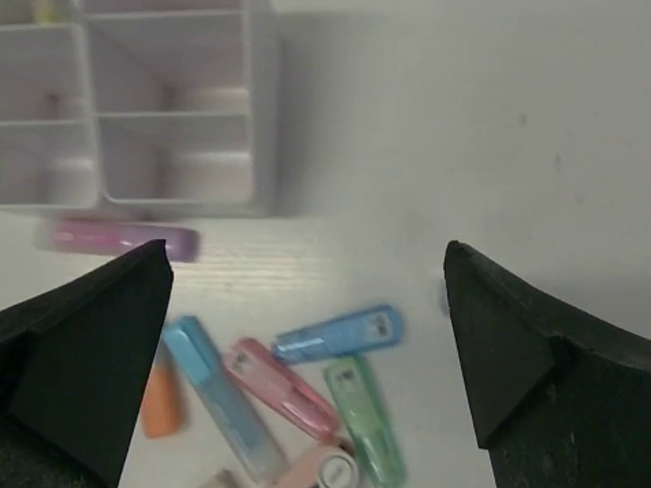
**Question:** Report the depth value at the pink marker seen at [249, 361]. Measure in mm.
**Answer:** ~350mm

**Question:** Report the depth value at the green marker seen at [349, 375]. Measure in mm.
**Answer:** ~341mm

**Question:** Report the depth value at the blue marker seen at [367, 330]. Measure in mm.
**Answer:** ~344mm

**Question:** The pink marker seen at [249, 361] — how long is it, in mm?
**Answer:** ~86mm

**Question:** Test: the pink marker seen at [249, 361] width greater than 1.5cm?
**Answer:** yes

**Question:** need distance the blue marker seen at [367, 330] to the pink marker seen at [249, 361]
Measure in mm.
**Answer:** ~80mm

